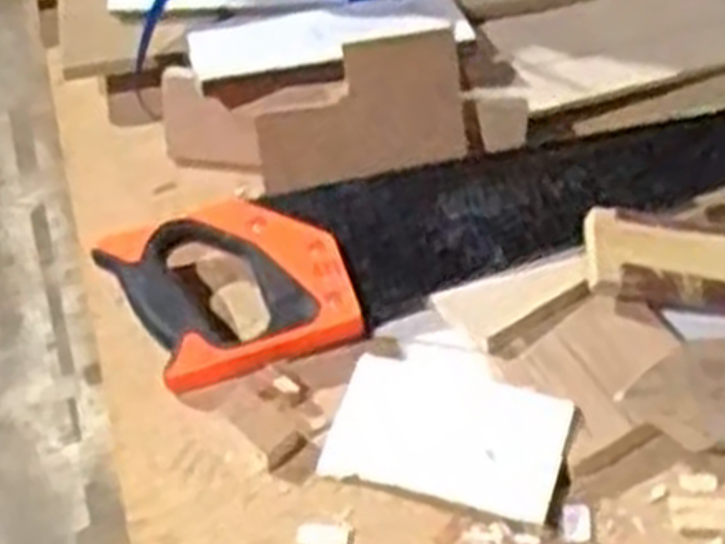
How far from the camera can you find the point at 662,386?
28.21 inches

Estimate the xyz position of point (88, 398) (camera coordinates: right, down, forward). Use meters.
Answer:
(-0.356, 0.164, 1.728)

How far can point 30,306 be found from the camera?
6.008 ft

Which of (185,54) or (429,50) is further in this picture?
(185,54)

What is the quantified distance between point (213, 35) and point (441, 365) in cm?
27.9

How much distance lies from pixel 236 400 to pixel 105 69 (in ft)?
0.89

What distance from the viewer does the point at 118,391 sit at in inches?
30.84

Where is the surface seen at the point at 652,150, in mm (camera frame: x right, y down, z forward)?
(177, -74, 805)

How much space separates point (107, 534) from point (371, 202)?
905mm

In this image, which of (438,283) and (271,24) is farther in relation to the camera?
(271,24)

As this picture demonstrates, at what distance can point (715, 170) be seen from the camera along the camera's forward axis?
0.79 metres

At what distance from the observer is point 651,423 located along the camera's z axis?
0.75 meters

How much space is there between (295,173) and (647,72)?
0.24 m

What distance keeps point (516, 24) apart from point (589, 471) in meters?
0.33

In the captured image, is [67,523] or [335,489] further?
[67,523]

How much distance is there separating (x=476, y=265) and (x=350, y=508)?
0.543 ft

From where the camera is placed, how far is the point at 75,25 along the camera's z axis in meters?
0.94

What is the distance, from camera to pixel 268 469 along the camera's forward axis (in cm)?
74.5

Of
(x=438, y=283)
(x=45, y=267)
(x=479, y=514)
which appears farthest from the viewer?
(x=45, y=267)

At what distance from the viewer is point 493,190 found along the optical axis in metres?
0.81

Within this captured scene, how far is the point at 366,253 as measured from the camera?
0.81 m

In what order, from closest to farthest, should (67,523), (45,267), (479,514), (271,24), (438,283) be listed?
(479,514) → (438,283) → (271,24) → (67,523) → (45,267)

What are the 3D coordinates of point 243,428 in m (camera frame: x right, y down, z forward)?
(-0.068, 0.089, 0.757)
